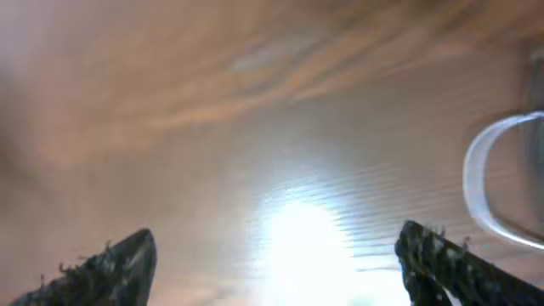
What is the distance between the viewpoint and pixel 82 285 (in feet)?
0.215

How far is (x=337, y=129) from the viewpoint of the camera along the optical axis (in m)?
0.233

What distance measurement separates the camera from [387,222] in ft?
0.768

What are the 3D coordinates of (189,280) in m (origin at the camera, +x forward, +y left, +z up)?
(0.321, 0.093, -0.151)

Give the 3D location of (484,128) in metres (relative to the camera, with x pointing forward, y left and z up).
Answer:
(0.199, -0.156, 0.017)

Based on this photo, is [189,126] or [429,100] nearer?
[429,100]

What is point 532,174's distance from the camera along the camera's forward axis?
0.637ft

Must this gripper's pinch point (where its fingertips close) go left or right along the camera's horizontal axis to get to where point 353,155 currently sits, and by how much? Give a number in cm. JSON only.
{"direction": "right", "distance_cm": 7.1}

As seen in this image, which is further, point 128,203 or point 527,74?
point 128,203

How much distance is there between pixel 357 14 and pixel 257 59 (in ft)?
0.288

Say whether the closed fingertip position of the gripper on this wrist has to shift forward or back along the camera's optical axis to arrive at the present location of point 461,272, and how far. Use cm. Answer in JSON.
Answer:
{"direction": "back", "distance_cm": 3.1}

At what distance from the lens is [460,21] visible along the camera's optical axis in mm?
191

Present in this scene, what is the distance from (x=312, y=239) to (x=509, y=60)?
20.4 centimetres

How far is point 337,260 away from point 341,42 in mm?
192

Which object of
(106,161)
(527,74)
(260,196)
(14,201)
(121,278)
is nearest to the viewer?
(121,278)

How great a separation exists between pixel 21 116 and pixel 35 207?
0.129 m

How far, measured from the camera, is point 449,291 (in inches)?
2.49

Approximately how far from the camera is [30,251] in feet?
1.356

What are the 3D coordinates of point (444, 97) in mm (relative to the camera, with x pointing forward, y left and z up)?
(203, -130, 40)

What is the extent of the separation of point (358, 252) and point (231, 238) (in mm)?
127

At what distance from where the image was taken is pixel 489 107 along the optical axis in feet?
0.641

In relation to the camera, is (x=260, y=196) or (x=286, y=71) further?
(x=260, y=196)

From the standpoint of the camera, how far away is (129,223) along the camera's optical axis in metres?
0.334

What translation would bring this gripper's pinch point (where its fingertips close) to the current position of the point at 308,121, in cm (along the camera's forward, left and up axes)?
(14.5, -3.4, 6.1)

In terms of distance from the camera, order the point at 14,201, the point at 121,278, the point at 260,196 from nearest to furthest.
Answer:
1. the point at 121,278
2. the point at 260,196
3. the point at 14,201

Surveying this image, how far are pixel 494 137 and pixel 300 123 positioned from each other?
14.3cm

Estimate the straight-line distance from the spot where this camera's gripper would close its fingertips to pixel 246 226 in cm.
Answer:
19.2
